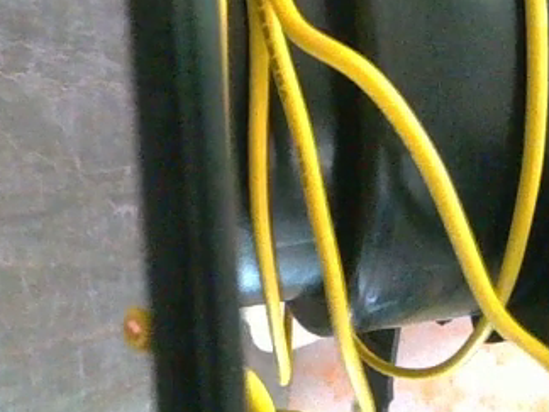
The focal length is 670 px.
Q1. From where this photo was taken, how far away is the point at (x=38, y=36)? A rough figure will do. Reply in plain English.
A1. The camera is separated from the point at (x=38, y=36) by 41 centimeters.

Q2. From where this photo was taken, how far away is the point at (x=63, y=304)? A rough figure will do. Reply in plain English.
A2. The camera is separated from the point at (x=63, y=304) by 45 centimeters.

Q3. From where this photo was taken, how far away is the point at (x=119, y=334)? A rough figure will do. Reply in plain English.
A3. The camera is separated from the point at (x=119, y=334) by 50 centimeters.

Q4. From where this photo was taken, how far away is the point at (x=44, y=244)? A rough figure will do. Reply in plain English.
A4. The camera is separated from the point at (x=44, y=244) by 43 centimeters.

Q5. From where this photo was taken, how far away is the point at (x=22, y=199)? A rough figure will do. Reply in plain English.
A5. The camera is separated from the point at (x=22, y=199) by 41 centimeters.

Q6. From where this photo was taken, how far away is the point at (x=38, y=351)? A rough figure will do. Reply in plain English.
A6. The camera is separated from the point at (x=38, y=351) by 43 centimeters.

